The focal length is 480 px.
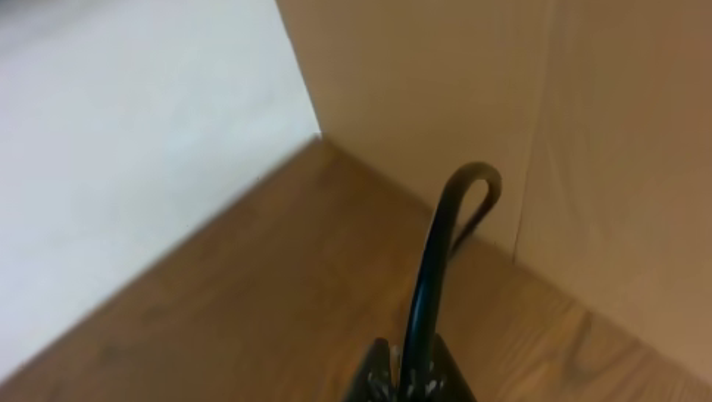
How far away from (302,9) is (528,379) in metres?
0.552

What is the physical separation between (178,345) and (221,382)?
0.288 feet

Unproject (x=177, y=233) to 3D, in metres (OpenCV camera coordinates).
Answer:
(-0.273, 0.050, 0.759)

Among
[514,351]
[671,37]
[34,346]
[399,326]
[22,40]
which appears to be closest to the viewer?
[671,37]

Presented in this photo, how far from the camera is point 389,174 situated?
0.774 meters

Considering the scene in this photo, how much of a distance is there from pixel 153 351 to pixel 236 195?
267 mm

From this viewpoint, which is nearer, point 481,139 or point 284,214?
point 481,139

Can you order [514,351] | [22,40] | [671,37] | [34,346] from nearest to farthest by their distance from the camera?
[671,37], [22,40], [514,351], [34,346]

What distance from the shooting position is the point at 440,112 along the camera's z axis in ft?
1.847

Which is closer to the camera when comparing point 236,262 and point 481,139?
point 481,139

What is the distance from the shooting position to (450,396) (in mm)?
65

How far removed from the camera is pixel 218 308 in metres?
0.689

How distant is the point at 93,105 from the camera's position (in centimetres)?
58.1

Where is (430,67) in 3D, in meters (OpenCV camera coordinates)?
(0.083, -0.148, 0.524)

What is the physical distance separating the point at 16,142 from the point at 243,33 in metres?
0.299

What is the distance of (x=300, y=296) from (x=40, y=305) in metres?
0.336

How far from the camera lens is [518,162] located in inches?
20.37

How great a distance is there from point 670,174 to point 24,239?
695mm

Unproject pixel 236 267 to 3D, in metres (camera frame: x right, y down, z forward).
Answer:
(-0.176, 0.099, 0.726)

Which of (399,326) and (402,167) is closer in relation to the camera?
(399,326)

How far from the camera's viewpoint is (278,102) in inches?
30.65

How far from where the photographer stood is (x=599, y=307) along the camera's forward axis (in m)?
0.573

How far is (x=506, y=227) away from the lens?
0.617 m
